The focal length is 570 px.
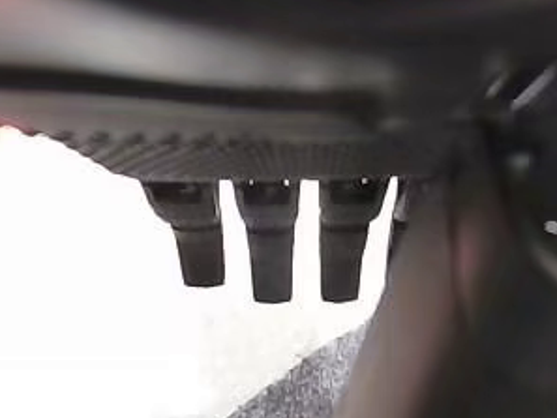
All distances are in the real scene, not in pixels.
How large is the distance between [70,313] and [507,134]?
0.672m

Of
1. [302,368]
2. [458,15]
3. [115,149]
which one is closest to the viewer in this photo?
[458,15]

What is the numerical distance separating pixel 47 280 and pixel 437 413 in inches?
26.97

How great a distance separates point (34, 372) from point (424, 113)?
66.8cm

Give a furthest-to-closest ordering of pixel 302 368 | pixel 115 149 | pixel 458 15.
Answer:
pixel 302 368
pixel 115 149
pixel 458 15

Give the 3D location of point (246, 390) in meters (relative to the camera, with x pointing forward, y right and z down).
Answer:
(0.626, -0.038, 0.207)

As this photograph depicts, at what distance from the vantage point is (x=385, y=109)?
0.071 m

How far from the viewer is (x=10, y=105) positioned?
0.251 ft

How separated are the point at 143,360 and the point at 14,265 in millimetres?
197

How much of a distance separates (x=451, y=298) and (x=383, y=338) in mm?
19

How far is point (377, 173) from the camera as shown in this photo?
0.084 metres

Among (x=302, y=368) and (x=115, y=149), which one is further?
(x=302, y=368)

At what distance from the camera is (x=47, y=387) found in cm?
63.0

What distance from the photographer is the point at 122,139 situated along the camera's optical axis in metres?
0.081

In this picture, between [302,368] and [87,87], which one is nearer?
[87,87]

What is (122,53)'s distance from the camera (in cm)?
6.9

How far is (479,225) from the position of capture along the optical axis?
66mm

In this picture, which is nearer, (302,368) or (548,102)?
(548,102)

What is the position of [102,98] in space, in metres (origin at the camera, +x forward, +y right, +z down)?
(0.074, -0.021, -0.013)

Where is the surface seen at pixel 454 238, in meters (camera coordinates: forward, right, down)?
(0.069, 0.022, 0.004)

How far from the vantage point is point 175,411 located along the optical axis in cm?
61.5

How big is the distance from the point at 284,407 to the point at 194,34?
0.604m

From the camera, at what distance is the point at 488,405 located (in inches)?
2.62
